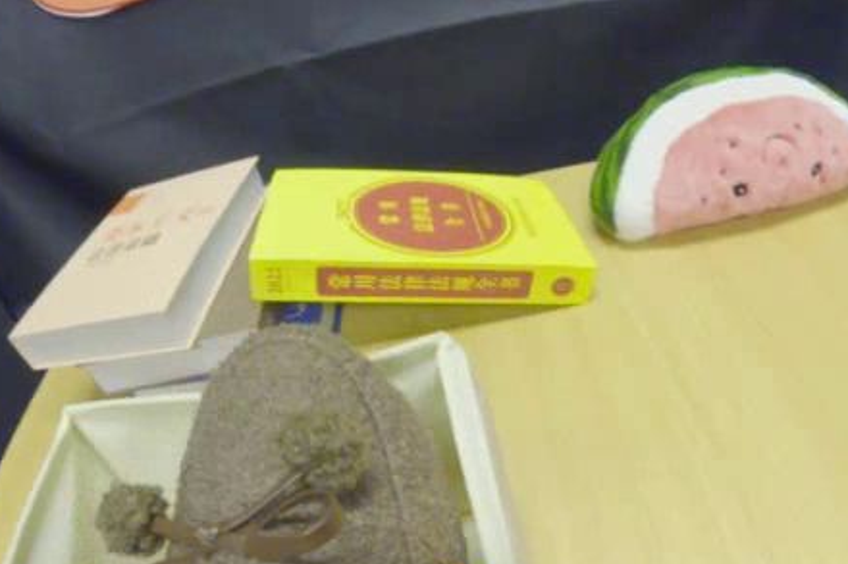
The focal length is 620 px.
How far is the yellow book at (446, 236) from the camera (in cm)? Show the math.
Actual size: about 26.8 cm
Opposite edges: (255, 236), (583, 236)
Size in the image = 583 - 255 = 328 px
Distance from the camera = focal length * actual size / size in the image = 620 * 26.8 / 328 = 50.7 cm
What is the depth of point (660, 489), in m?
0.329
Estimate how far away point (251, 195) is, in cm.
58.9
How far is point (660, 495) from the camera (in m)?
0.325
